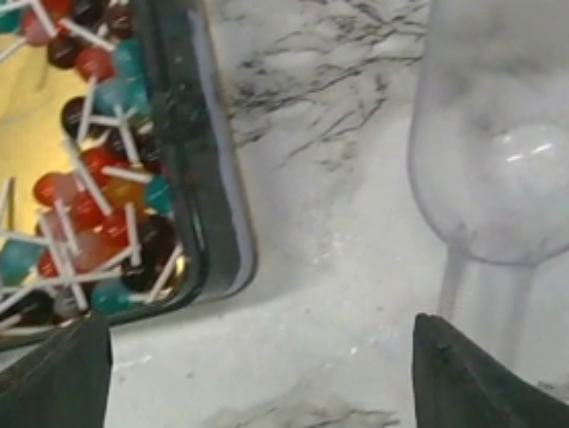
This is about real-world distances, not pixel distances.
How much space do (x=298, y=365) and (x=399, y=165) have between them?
7.6 centimetres

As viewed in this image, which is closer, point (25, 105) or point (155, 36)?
point (155, 36)

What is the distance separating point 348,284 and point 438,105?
6.7cm

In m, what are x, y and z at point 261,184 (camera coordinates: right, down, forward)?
(-0.008, -0.010, 0.284)

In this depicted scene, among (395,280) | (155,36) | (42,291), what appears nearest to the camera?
(155,36)

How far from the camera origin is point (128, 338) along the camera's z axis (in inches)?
11.69

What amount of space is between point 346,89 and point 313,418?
0.370ft

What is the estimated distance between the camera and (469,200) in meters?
0.262

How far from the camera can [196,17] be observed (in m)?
0.281

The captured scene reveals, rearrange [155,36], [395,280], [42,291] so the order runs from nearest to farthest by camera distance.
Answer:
[155,36] → [395,280] → [42,291]

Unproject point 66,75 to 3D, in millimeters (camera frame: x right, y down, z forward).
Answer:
(-83, -53, 307)

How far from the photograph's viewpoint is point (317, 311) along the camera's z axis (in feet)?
0.903

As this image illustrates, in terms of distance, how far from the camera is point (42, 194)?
29.1cm

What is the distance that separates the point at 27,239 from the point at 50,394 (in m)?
0.184

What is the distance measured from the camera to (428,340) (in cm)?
12.9

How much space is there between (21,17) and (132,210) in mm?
90

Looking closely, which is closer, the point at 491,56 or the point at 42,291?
the point at 491,56

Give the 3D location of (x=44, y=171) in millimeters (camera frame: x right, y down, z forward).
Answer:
(-91, -16, 305)

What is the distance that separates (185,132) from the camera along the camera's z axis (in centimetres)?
24.9

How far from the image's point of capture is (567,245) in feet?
0.825

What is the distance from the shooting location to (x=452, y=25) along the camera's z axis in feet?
0.874

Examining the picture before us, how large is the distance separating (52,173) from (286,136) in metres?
0.086

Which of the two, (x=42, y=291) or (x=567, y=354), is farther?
(x=42, y=291)
